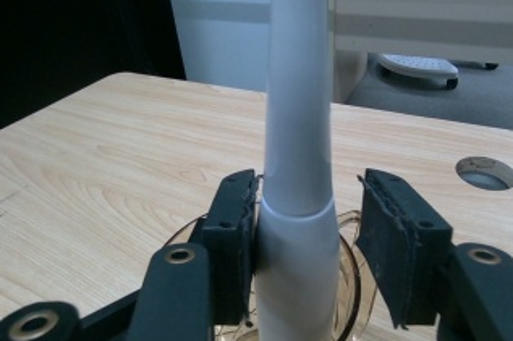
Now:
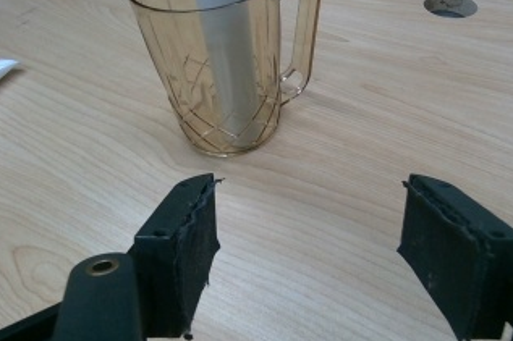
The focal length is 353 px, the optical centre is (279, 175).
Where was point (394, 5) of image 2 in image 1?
[424, 175]
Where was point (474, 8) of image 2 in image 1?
[512, 174]
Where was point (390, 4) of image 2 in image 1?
[420, 173]
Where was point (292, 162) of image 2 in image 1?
out of view
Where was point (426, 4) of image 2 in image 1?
[457, 169]
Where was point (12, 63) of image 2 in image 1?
out of view
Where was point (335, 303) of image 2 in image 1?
out of view
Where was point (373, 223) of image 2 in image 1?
out of view
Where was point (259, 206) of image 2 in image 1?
out of view
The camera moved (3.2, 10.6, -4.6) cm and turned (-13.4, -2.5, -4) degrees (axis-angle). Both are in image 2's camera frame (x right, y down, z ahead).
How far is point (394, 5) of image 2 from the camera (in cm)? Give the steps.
In image 1: (424, 175)
Lens distortion: small
Without the rotation = (424, 175) rotated by (13.4, 2.5, 4) degrees = (449, 101)
Parallax in y = 101 - 5 = 96 px
Pixels from centre = 101 - 175 = -74 px
Depth = (focal length * move down - pixels from centre * move ahead) / parallax = (353 * 10.6 - (-74) * (-4.6)) / 96 = (3741.8 - 340.4) / 96 = 3401.4 / 96 = 35.4 cm
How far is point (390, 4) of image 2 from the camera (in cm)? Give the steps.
In image 1: (420, 173)
Lens distortion: small
Without the rotation = (420, 173) rotated by (13.4, 2.5, 4) degrees = (445, 99)
Parallax in y = 99 - 4 = 95 px
Pixels from centre = 99 - 175 = -76 px
Depth = (focal length * move down - pixels from centre * move ahead) / parallax = (353 * 10.6 - (-76) * (-4.6)) / 95 = (3741.8 - 349.6) / 95 = 3392.2 / 95 = 35.7 cm
